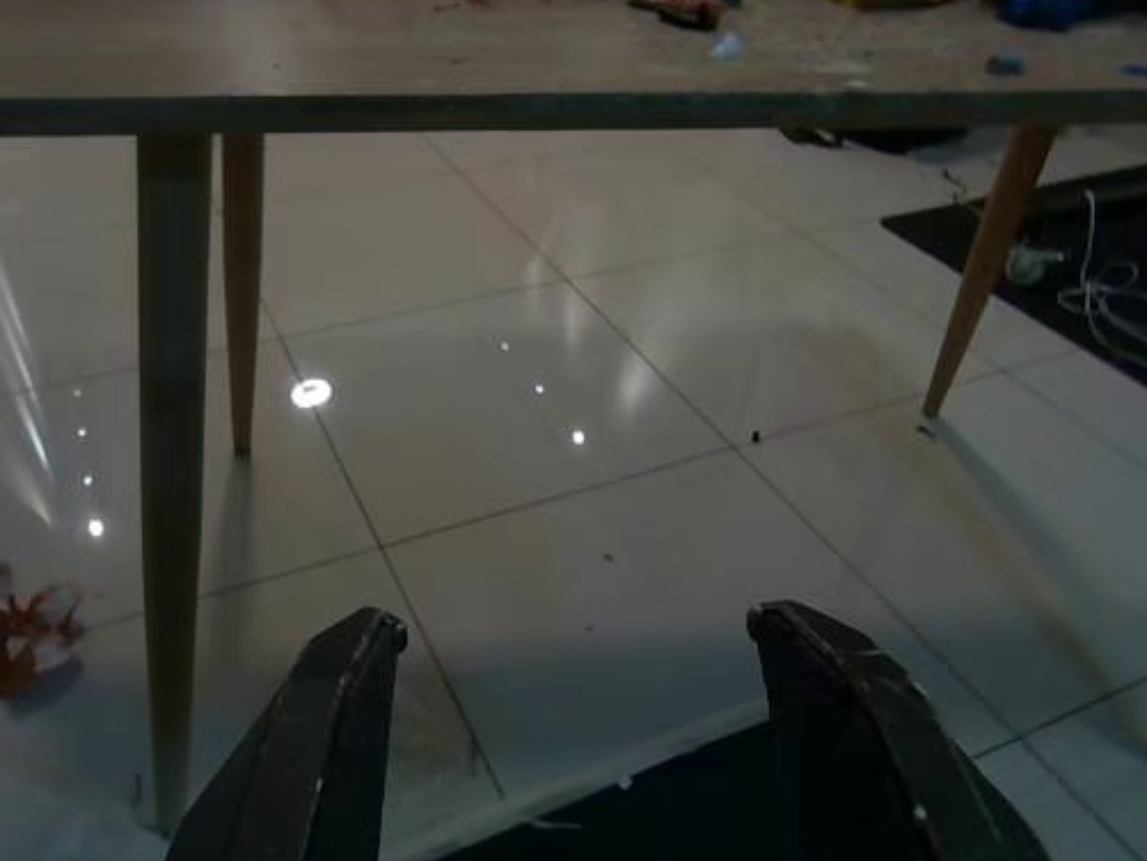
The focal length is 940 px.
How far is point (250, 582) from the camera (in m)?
1.12
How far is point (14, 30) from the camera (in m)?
0.53
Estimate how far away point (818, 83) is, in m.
0.51
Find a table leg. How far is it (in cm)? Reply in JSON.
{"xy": [175, 163], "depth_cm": 52.3}
